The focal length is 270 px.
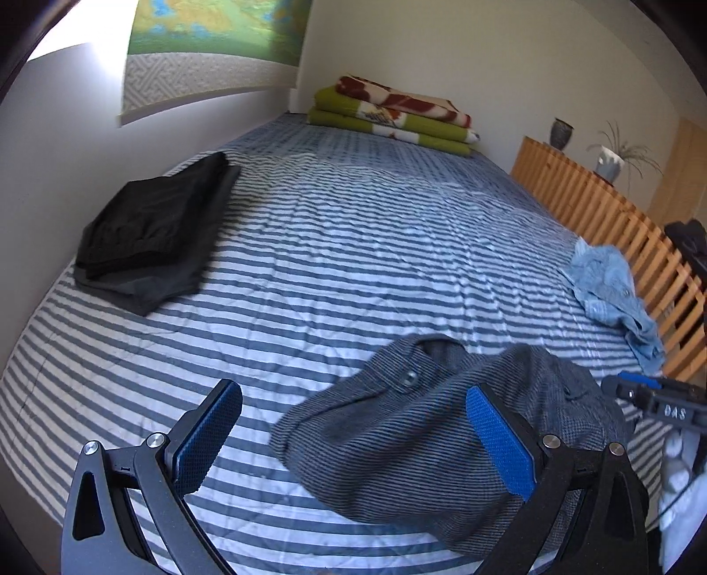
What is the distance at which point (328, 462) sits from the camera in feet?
0.580

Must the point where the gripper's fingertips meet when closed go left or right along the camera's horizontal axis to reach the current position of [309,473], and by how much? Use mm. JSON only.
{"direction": "left", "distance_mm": 34}

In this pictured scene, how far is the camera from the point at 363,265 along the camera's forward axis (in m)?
0.427

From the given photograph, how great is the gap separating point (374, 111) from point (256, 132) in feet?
2.026

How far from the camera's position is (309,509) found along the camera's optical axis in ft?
0.601

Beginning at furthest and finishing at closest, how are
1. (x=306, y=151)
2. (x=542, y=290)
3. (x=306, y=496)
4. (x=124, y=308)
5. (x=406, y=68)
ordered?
(x=406, y=68) > (x=306, y=151) > (x=542, y=290) > (x=124, y=308) > (x=306, y=496)

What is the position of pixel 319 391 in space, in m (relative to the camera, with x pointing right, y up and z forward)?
(-0.035, -0.096, 0.268)

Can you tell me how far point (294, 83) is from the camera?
4.283ft

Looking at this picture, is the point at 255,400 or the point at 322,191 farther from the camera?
the point at 322,191

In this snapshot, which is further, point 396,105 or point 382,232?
point 396,105

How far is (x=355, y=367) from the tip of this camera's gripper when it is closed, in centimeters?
17.4

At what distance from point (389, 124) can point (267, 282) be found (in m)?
1.245

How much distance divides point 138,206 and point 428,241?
0.553 metres

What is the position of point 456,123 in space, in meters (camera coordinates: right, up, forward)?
(0.570, 0.969, 1.194)

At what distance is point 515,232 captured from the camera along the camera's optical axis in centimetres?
64.3

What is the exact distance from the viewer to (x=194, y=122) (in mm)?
631

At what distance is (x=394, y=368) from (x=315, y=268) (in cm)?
20.4

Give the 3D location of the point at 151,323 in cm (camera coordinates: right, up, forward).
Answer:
(-26.9, -3.2, 28.8)

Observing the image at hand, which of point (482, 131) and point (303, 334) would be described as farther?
point (482, 131)

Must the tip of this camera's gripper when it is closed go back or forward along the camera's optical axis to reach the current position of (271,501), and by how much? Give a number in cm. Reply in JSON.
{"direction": "forward", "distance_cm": 5.2}

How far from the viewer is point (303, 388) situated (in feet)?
0.886

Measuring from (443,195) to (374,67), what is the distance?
126.9 cm

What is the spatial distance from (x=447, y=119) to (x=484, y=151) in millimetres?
453

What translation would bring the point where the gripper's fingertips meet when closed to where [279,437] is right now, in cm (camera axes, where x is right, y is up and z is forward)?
(-6.3, -8.5, 7.7)

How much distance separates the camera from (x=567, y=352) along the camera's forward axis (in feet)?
1.161

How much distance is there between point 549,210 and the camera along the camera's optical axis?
3.343 ft

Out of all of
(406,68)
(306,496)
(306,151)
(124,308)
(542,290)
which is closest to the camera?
(306,496)
